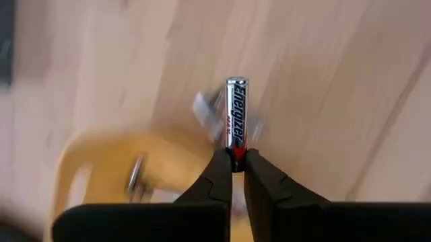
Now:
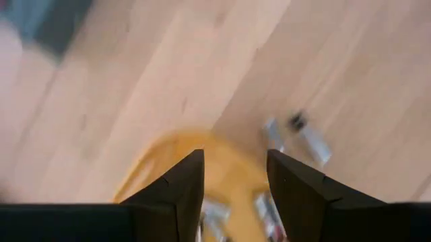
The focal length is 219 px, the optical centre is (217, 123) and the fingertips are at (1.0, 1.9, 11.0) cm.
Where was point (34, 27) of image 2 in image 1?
out of view
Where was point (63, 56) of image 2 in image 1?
[11, 84]
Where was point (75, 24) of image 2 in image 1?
[7, 53]
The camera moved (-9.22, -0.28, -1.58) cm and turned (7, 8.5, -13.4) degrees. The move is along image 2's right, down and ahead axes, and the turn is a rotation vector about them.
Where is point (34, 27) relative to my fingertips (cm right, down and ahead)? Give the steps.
In image 1: out of view, so can't triangulate
Depth ≈ 19.9 cm
Right of the camera ≈ -16.9 cm
Down from the camera ≈ -8.9 cm
Offset = (right, down, depth) - fingertips = (-16.9, -8.9, 19.9) - (1.0, 1.9, 11.0) = (-17.9, -10.8, 8.9) cm
Would the fingertips close on that exact spot? no
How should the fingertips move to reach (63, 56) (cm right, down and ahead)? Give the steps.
In image 1: (11, 84)
Lens distortion: small
With the camera's turn undone = (11, 84) rotated by (-7, -8.5, 13.4) degrees = (-38, 50)
Parallax in x = -38 - 63 = -101 px
Pixels from centre = -38 - 217 = -255 px
Depth = (focal length × move right - pixels from centre × move ahead) / parallax = (219 × (-9.22) - (-255) × (-1.58)) / (-101) = (-2019.18 - 402.9) / (-101) = -2422.08 / (-101) = 24.0 cm
Right of the camera ≈ -17.1 cm
Down from the camera ≈ -7.5 cm
Offset = (right, down, depth) - fingertips = (-17.1, -7.5, 24.0) - (1.0, 1.9, 11.0) = (-18.1, -9.4, 13.0) cm
Would the fingertips close on that exact spot? no
